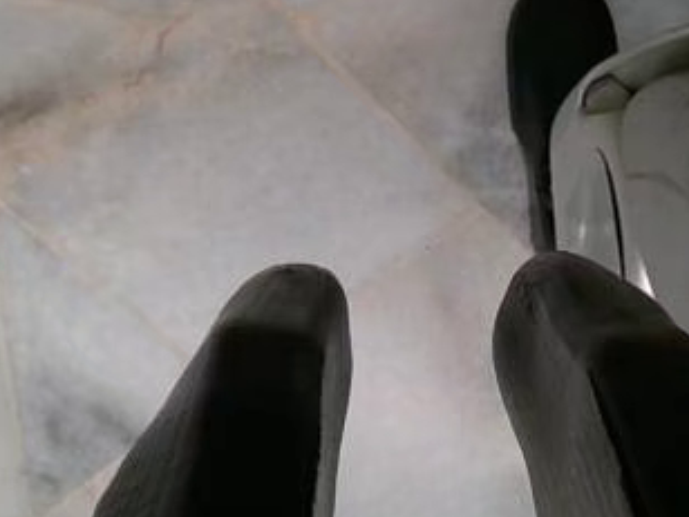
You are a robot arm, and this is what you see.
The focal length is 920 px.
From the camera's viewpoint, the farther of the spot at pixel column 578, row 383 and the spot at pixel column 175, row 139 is the spot at pixel column 175, row 139.
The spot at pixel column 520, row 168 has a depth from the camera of 64 cm.
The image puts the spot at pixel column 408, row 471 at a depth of 70 cm.
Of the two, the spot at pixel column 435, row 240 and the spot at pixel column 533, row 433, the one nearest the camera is the spot at pixel column 533, row 433.
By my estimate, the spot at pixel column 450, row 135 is 64 cm from the camera.
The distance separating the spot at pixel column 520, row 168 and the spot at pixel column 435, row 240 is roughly 8 cm.
